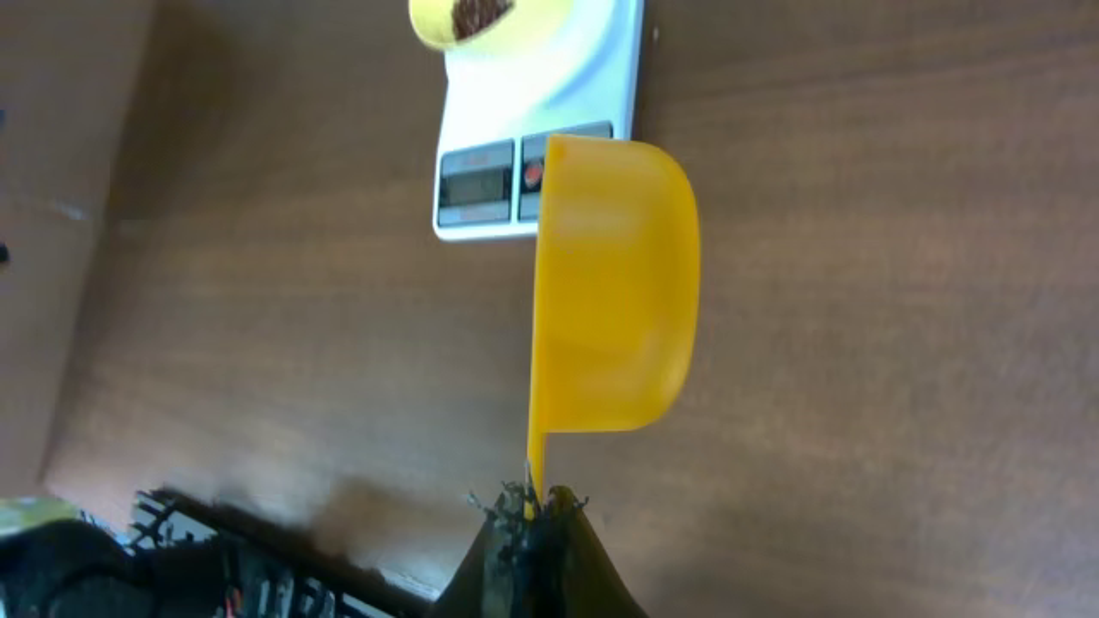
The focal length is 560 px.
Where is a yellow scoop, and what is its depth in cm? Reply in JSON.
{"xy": [615, 266], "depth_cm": 10.6}
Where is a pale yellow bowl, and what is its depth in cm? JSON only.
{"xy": [528, 24], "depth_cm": 31.9}
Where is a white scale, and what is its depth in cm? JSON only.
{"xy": [558, 88], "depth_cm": 35.1}
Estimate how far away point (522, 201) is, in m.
0.369
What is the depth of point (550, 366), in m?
0.104
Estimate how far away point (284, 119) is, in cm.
60.3
